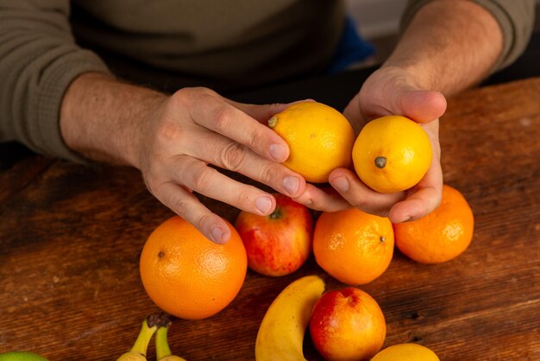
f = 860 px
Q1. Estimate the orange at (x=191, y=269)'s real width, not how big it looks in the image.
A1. 8.5 centimeters

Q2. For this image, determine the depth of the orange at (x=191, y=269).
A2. 68.1 centimeters

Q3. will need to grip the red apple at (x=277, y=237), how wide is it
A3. 6.9 centimeters

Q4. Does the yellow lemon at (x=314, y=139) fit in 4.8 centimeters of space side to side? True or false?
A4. false

